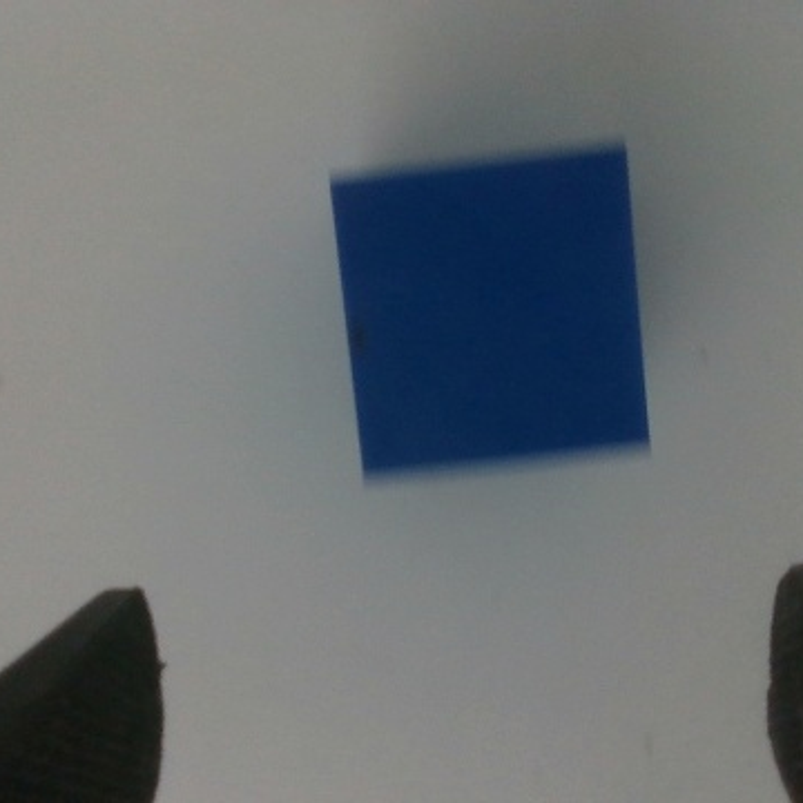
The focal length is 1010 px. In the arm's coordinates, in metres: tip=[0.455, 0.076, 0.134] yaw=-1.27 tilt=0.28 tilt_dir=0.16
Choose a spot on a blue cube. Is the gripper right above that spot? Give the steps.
Blue cube: at (487, 246)
Going straight down, the gripper lands at: (441, 497)
Offset right in the picture: about 0.008 m
Offset up in the picture: about 0.052 m
Picture right, in the arm's axes = (cos(yaw), sin(yaw)) = (cos(-1.27), sin(-1.27)) = (0.296, -0.955)
Picture up, in the arm's axes = (-sin(yaw), cos(yaw)) = (0.955, 0.296)
Move = offset right * picture right + offset up * picture up = 0.008 * (0.296, -0.955) + 0.052 * (0.955, 0.296) = (0.052, 0.008) m
Goal = tip + move = (0.455, 0.076) + (0.052, 0.008) = (0.507, 0.084) m
Distance to move = sqrt(0.052^2 + 0.008^2) = 0.053 m
Lined up (within 0.02 m)? 0.053 >= 0.02, so no
